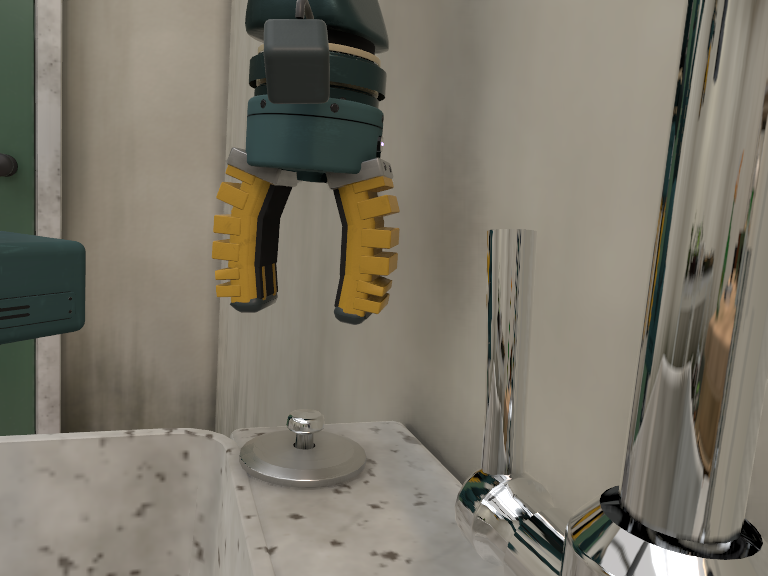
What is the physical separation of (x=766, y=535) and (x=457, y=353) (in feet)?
0.62

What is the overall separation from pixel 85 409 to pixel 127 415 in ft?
0.37

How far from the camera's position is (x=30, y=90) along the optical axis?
4.876 ft

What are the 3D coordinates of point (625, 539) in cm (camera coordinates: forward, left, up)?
(11.8, -4.6, -4.8)

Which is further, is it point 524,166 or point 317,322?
point 317,322

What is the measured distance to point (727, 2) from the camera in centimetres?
10.5

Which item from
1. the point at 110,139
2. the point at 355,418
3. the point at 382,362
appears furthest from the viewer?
the point at 110,139

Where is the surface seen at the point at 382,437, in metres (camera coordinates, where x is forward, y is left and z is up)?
(0.376, 0.001, -0.091)

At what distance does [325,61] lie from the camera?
0.23 metres

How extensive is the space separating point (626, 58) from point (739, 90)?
0.428 feet

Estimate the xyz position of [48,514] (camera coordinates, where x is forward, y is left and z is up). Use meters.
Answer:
(0.342, 0.185, -0.125)

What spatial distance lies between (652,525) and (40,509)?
13.23 inches

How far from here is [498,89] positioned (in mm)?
309

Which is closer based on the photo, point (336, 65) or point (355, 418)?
point (336, 65)

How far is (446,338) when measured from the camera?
35.8 cm

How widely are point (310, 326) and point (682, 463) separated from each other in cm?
59.2

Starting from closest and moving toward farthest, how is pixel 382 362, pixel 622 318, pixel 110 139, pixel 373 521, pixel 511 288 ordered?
pixel 511 288, pixel 622 318, pixel 373 521, pixel 382 362, pixel 110 139

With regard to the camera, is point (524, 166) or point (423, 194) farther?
point (423, 194)

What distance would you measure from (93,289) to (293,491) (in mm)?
1589

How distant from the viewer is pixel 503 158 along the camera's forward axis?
303 millimetres

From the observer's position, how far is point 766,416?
0.550ft

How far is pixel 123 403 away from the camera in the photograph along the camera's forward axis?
5.802ft

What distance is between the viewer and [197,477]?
0.36 m
